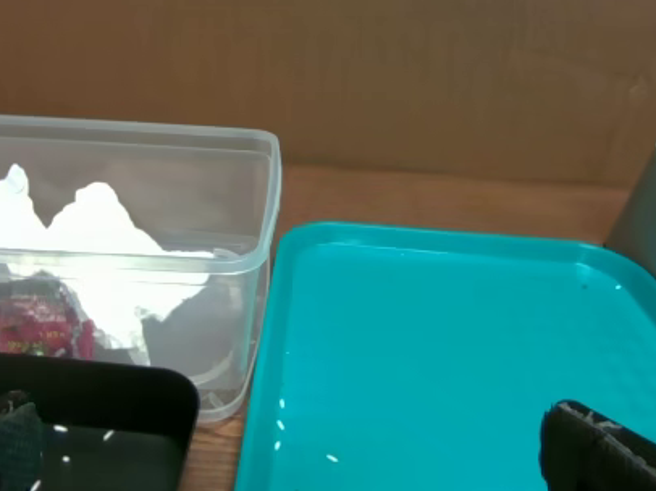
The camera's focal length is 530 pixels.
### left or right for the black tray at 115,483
Left

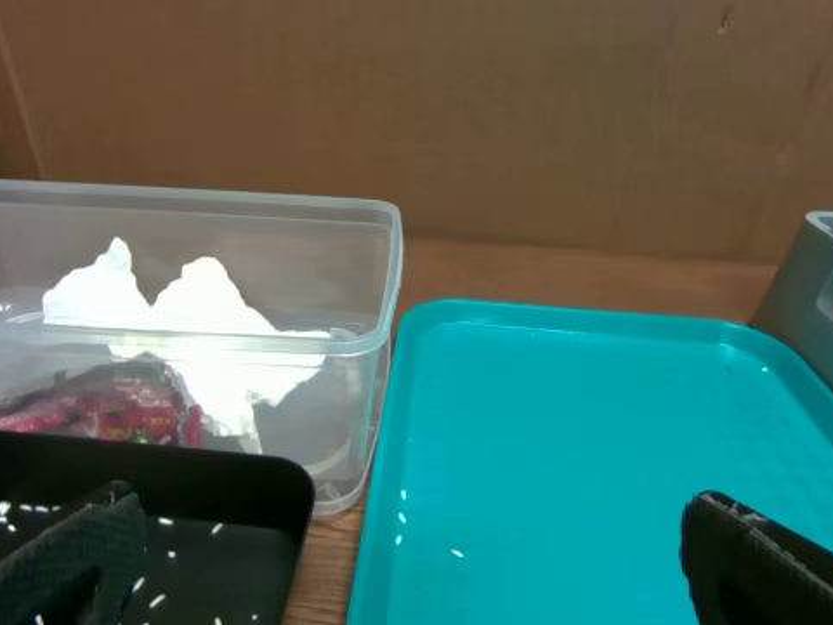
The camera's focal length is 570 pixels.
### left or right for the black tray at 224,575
Left

